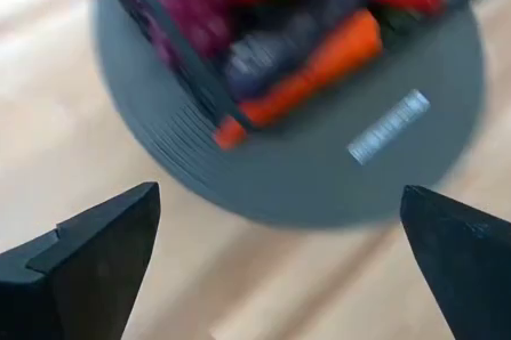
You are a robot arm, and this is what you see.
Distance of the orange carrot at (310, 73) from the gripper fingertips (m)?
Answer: 0.161 m.
